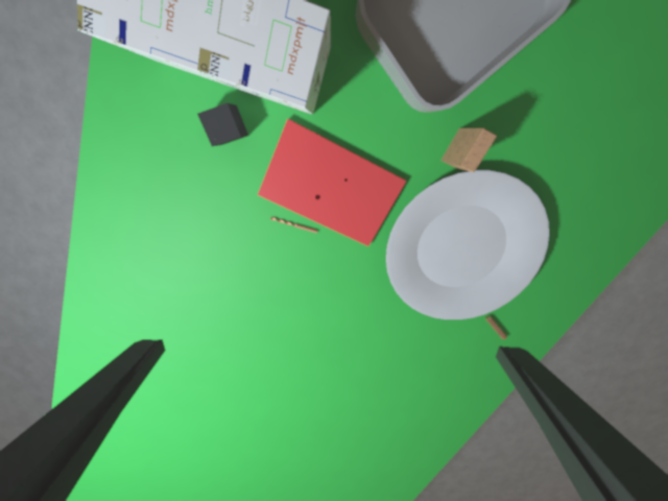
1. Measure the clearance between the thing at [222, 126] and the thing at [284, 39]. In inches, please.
0.6
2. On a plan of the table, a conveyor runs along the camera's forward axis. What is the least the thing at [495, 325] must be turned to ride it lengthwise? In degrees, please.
41
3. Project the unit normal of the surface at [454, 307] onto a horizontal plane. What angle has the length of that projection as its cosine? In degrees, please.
71
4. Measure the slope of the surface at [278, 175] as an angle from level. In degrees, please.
0
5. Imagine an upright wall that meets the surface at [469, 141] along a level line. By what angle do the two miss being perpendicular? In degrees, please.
89
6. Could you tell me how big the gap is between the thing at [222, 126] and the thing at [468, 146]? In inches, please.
8.7
